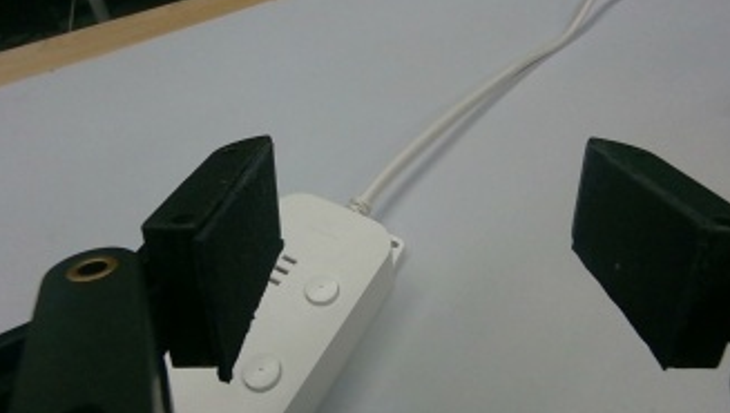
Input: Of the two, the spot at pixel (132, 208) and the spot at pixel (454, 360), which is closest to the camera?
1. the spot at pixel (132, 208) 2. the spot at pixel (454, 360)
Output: 2.
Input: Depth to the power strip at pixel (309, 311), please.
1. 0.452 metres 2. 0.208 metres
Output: 2.
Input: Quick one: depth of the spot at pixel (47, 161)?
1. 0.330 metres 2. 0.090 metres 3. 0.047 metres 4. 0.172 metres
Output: 1.
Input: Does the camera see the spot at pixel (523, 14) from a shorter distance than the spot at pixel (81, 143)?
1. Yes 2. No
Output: 2.
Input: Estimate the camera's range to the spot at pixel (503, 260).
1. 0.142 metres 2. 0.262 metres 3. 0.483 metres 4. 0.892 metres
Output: 2.
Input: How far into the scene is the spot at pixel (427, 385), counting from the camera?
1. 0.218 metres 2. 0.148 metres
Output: 1.
